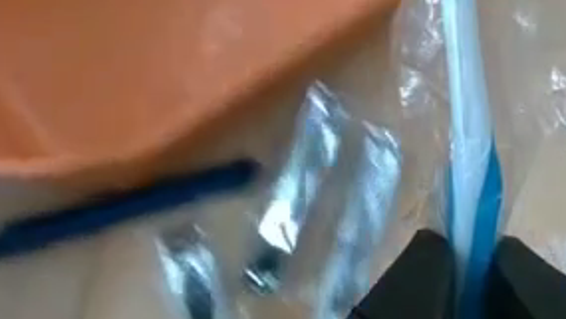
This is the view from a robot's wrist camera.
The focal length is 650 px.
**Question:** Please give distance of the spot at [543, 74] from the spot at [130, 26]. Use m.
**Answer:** 0.165 m

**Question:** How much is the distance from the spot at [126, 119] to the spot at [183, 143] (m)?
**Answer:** 0.042 m

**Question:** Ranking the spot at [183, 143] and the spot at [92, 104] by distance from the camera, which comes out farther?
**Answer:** the spot at [92, 104]

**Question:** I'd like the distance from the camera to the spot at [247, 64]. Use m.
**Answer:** 0.252 m

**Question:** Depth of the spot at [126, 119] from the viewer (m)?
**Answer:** 0.245 m

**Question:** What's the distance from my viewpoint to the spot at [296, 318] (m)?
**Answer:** 0.227 m

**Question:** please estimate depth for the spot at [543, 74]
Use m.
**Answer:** 0.254 m

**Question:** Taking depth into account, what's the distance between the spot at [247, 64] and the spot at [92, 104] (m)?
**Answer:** 0.057 m

